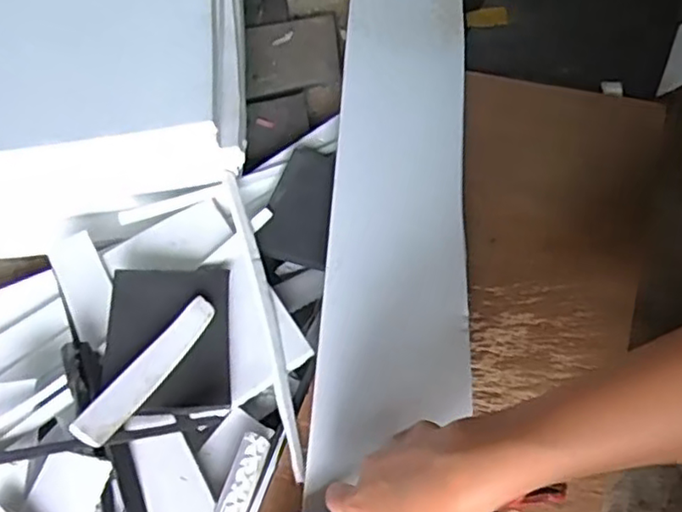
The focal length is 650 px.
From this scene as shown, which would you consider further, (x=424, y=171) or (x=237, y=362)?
(x=424, y=171)

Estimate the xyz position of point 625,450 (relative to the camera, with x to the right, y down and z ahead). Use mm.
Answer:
(122, 83, 272)

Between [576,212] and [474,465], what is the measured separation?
32.6 centimetres

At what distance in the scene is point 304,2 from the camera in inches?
33.95

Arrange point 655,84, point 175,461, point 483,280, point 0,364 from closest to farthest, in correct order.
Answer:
point 175,461
point 483,280
point 0,364
point 655,84

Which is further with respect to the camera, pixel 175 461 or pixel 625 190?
pixel 625 190

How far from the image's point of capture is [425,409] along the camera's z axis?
0.483m

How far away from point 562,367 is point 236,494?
0.255 m

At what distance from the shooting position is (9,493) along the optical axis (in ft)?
1.625

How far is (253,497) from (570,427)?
266mm

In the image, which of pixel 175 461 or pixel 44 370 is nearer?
pixel 175 461

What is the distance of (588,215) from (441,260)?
14.2 centimetres

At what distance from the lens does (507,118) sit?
0.606 metres

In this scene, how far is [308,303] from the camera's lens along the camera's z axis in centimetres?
59.4

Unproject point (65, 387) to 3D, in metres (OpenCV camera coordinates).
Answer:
(-0.209, 0.100, 0.517)

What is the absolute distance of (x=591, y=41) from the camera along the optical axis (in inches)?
28.64

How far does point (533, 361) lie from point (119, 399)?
0.306 meters

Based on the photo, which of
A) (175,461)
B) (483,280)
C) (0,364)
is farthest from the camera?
(0,364)

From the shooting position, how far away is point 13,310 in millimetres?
610

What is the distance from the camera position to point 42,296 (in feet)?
1.987

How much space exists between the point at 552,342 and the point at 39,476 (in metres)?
0.398

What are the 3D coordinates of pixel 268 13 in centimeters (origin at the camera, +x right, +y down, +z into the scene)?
(-9.0, -30.3, 81.6)

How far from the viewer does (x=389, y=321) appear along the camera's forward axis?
516 mm
